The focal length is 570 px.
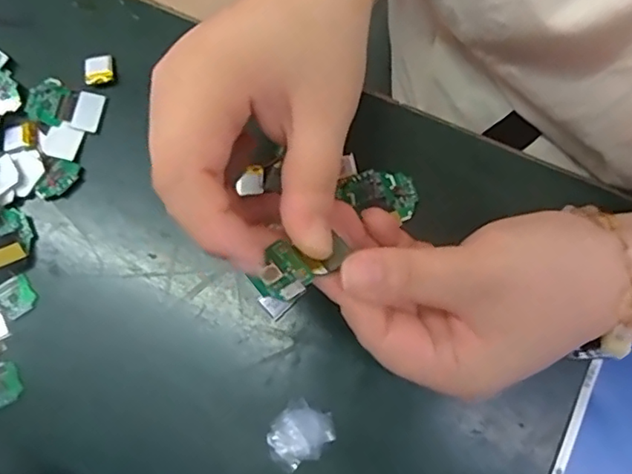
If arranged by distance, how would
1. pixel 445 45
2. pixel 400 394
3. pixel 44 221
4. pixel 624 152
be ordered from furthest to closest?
pixel 445 45
pixel 44 221
pixel 400 394
pixel 624 152

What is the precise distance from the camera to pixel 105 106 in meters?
0.324

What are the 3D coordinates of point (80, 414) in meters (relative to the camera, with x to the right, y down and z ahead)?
(-0.112, 0.086, 0.281)

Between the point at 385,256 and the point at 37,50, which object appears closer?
the point at 385,256

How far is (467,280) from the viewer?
206 millimetres

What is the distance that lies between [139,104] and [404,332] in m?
0.200

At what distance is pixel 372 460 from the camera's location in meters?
0.271

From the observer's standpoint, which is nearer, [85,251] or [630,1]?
[630,1]

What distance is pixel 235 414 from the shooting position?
0.281 m

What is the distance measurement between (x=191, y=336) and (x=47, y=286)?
8.0cm

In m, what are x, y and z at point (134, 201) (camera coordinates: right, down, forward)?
(-0.096, -0.018, 0.314)

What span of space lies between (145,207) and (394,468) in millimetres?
185

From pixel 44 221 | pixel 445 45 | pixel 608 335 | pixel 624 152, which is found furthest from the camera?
pixel 445 45

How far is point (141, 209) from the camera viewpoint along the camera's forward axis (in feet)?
1.027

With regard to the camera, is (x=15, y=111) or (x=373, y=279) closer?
(x=373, y=279)

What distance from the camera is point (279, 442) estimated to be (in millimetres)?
275

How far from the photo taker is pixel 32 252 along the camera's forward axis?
0.309 m

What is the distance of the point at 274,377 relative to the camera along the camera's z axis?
0.941 ft

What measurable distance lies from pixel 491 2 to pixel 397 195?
10.0 cm

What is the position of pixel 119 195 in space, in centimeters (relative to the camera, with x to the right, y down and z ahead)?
(-10.4, -2.2, 31.6)

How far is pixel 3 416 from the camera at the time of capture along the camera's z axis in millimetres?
290

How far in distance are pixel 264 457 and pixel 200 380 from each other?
1.92 inches

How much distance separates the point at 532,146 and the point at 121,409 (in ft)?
0.907
